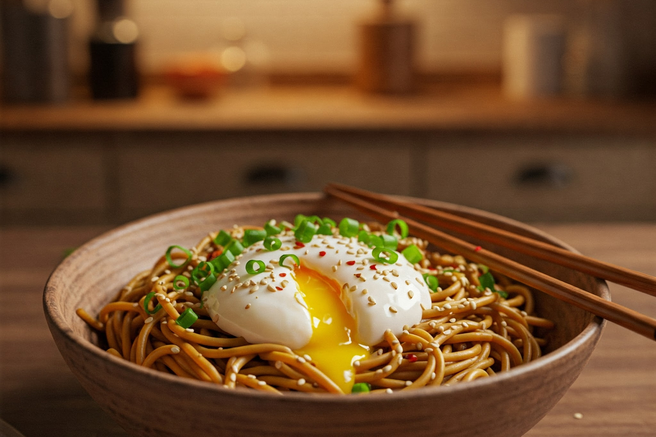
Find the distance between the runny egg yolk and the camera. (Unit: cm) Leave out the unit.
35
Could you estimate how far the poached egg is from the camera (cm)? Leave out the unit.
36
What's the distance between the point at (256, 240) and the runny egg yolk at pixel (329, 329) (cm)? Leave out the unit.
6
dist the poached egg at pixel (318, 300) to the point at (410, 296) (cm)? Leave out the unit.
3
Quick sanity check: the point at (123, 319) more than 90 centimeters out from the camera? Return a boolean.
False
